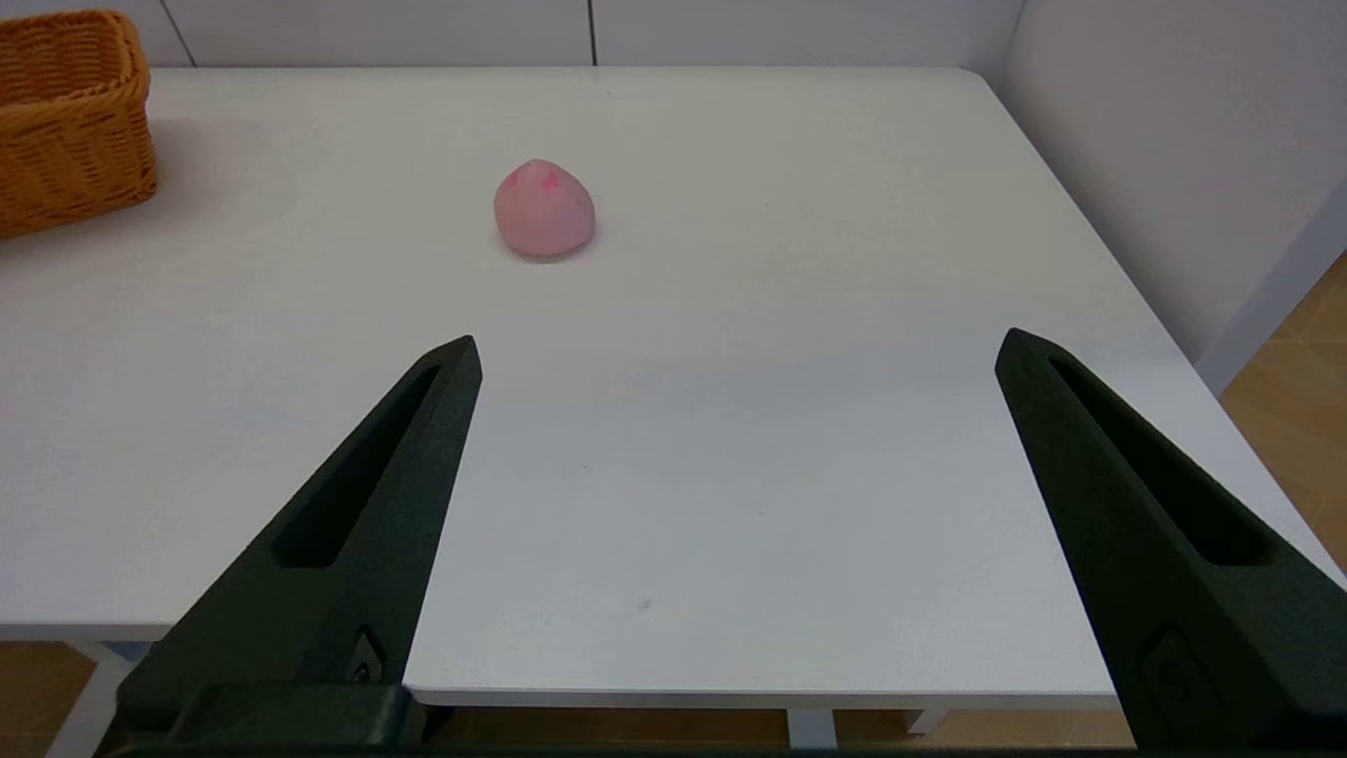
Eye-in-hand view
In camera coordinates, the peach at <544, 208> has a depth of 0.42 metres.
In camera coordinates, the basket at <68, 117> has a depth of 0.43 metres.
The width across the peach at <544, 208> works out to 0.06 metres.
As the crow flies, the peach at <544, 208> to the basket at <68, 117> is 0.31 metres.
